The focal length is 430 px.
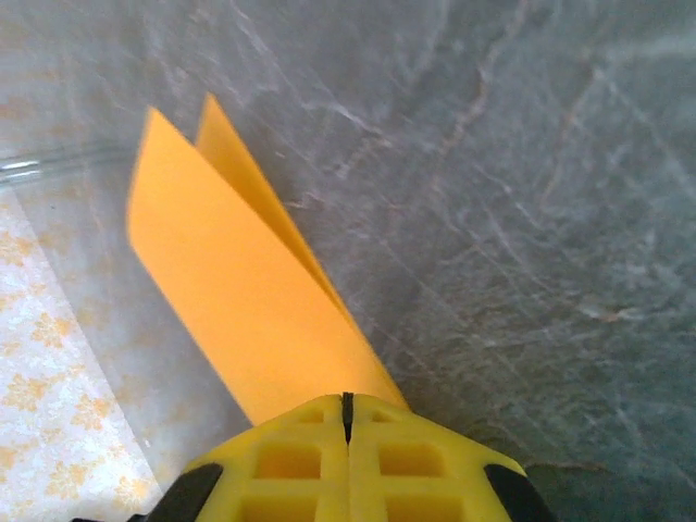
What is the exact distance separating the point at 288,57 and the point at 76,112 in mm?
181

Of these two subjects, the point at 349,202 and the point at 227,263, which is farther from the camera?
the point at 227,263

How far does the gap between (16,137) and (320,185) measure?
1.456 ft

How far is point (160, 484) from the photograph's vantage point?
1.966 ft

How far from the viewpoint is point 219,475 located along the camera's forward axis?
0.201 feet

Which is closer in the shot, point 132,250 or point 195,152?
point 195,152

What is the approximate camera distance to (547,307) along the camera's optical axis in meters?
0.061

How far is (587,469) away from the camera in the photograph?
2.57 inches

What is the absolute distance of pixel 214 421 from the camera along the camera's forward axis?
22.6 centimetres

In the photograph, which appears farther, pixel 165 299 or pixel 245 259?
pixel 165 299

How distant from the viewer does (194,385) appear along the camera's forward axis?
0.233 m

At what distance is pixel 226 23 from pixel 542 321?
0.285 ft

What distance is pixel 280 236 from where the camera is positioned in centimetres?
10.6

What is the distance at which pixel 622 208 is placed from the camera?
0.161ft

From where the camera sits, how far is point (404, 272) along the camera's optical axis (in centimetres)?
8.0

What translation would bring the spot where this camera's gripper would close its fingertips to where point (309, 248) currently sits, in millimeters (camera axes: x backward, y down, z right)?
(-6, -37, -10)

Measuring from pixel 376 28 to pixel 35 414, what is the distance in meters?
0.768

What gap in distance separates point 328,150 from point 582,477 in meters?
0.071

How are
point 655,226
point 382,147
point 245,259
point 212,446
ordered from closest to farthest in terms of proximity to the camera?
1. point 655,226
2. point 382,147
3. point 245,259
4. point 212,446

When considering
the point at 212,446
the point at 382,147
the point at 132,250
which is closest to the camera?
the point at 382,147

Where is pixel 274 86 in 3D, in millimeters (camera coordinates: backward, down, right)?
(-88, -35, -16)

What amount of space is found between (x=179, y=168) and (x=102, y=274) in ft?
0.766

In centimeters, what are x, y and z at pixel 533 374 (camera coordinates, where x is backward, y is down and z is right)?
(-6.6, 1.8, 2.8)

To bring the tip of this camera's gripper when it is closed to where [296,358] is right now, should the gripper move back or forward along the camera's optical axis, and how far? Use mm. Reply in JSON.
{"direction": "forward", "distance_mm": 20}

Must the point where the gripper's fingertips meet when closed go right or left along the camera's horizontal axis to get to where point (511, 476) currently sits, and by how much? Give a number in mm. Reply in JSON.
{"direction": "right", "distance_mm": 23}

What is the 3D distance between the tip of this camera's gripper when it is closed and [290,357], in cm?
2.9

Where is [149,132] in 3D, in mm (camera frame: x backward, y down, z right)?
(-144, -43, -69)
